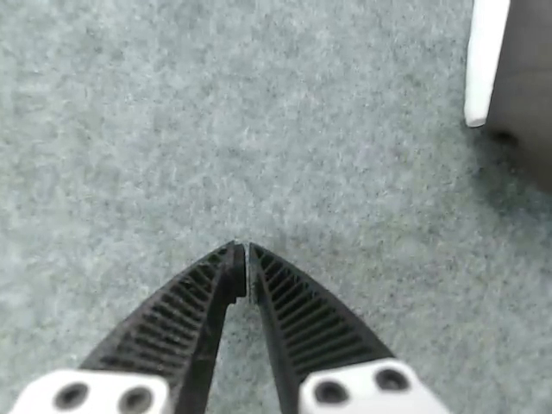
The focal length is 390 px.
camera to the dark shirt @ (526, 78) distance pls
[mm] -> 113 mm.
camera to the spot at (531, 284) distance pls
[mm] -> 149 mm.
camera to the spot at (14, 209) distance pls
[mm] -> 129 mm.
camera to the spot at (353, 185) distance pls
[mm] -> 143 mm.
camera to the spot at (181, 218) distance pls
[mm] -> 135 mm.
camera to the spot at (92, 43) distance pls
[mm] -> 135 mm.
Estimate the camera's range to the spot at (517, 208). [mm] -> 150 mm.
